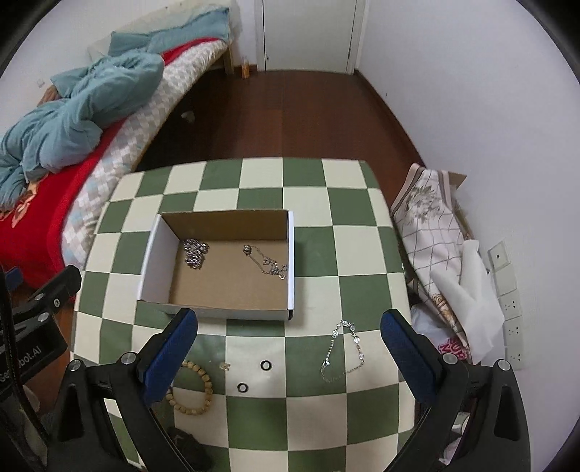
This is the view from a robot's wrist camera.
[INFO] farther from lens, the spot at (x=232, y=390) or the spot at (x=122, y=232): The spot at (x=122, y=232)
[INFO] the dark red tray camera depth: Not in frame
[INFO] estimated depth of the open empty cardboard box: Not in this picture
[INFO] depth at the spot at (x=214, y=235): 309 mm
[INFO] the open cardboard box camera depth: 235 mm
